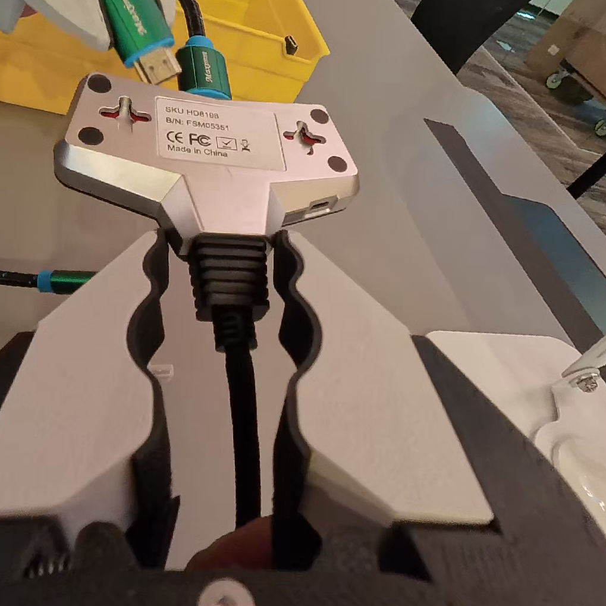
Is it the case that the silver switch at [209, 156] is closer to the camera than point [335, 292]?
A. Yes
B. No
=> B
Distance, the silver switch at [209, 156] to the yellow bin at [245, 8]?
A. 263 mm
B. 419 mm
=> B
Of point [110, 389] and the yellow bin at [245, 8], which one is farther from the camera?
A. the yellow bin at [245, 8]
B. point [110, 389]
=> A
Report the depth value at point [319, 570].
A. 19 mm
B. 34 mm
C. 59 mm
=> C
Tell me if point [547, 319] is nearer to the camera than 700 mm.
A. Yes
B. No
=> A
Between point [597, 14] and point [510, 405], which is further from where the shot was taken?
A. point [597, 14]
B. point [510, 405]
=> A
